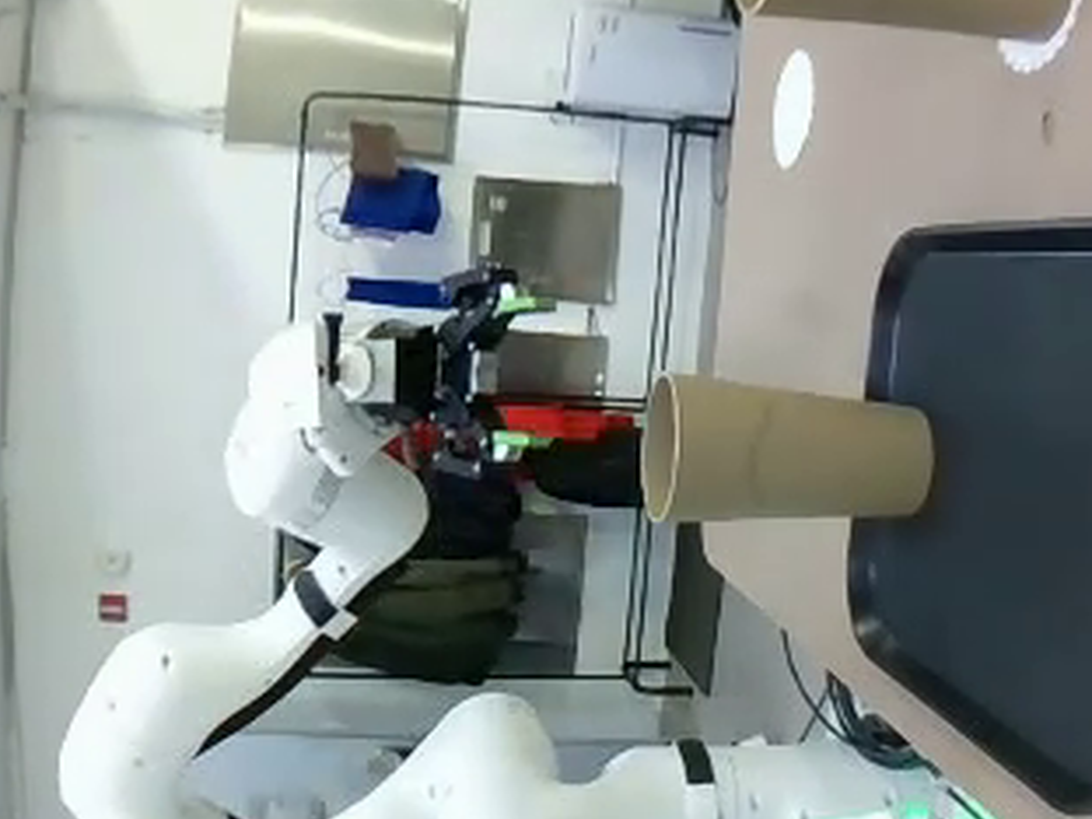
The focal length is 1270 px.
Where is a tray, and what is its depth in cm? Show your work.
Location: (1048, 344)
Opposite edges: (999, 761), (1051, 225)
Apparent span = √((1051 − 999)² + (761 − 225)²) = 539 px
Real span ≈ 26.5 cm
Depth = focal length × real span ÷ apparent span = 1270 × 26.5 ÷ 539 = 62.4 cm
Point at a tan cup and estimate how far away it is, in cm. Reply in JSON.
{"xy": [736, 449], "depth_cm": 68.1}
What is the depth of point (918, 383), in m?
0.74
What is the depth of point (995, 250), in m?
0.64
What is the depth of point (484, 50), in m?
4.15
